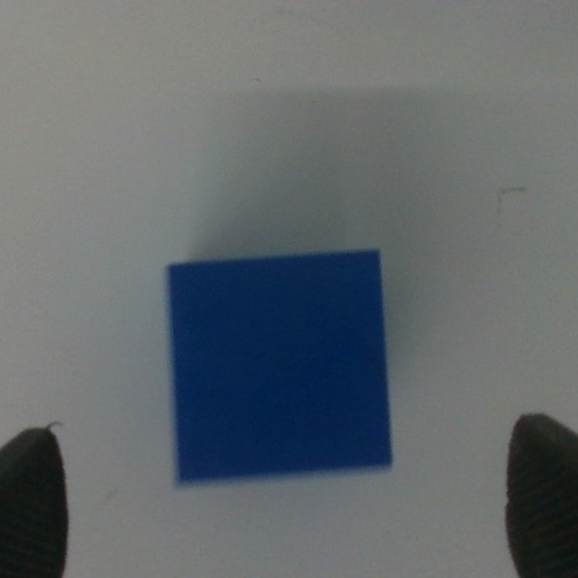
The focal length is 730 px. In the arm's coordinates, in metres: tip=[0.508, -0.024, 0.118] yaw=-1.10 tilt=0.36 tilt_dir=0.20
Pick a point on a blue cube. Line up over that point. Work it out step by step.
Blue cube: at (278, 368)
Where the gripper would land: (260, 420)
Offset right in the picture ~ 0.005 m
Offset up in the picture ~ 0.012 m
Picture right, in the arm's axes = (cos(yaw), sin(yaw)) = (cos(-1.10), sin(-1.10)) = (0.454, -0.891)
Picture up, in the arm's axes = (-sin(yaw), cos(yaw)) = (0.891, 0.454)
Move = offset right * picture right + offset up * picture up = 0.005 * (0.454, -0.891) + 0.012 * (0.891, 0.454) = (0.013, 0.001) m
Target = tip + move = (0.508, -0.024) + (0.013, 0.001) = (0.521, -0.023) m
Length of the move = sqrt(0.013**2 + 0.001**2) = 0.013 m
Already lined up (within 0.02 m)? 0.013 < 0.02, so yes
